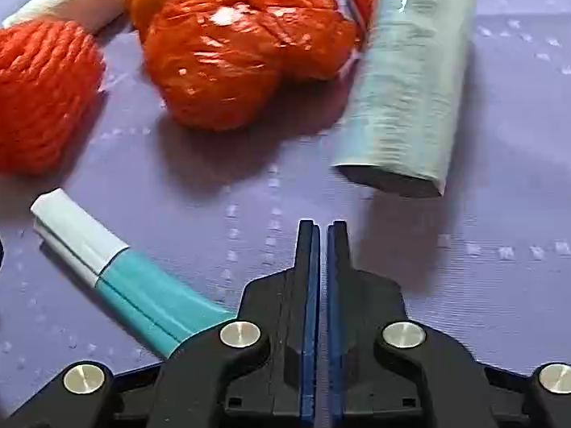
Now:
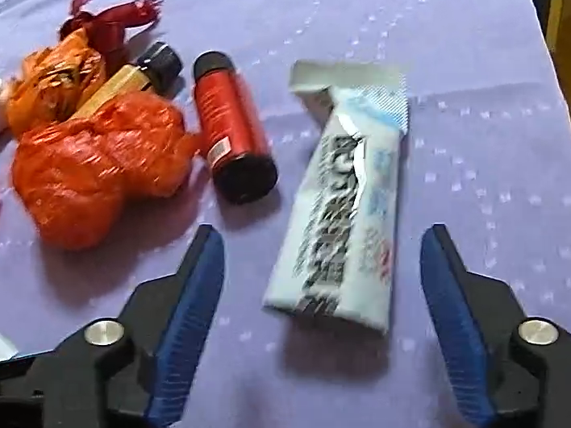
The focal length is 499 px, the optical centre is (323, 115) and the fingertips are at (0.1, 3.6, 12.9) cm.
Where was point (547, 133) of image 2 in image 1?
out of view
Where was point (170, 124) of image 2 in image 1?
[331, 8]
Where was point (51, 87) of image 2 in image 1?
out of view
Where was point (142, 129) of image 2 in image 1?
[305, 7]
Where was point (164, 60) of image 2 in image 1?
out of view
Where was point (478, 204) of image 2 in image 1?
out of view
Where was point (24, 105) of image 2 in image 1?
out of view
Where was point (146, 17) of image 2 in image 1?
out of view
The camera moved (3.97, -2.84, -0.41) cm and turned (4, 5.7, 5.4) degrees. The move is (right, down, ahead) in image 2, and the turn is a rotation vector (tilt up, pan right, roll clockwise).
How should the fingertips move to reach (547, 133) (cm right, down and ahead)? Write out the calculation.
Match in image 1: out of view, so can't triangulate
Estimated depth ≈ 16.8 cm
Right of the camera ≈ 8.1 cm
Down from the camera ≈ 0.7 cm
From the fingertips = (right, down, depth) − fingertips = (8.1, 0.7, 16.8) − (0.1, 3.6, 12.9) = (8.0, -2.9, 3.9) cm
If I closed now, would that point be between the fingertips? no
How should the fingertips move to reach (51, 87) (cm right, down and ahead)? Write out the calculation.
Match in image 1: out of view, so can't triangulate
Estimated depth ≈ 19.3 cm
Right of the camera ≈ -11.8 cm
Down from the camera ≈ -1.2 cm
From the fingertips = (right, down, depth) − fingertips = (-11.8, -1.2, 19.3) − (0.1, 3.6, 12.9) = (-11.9, -4.8, 6.4) cm
If I closed now, would that point be between the fingertips? no
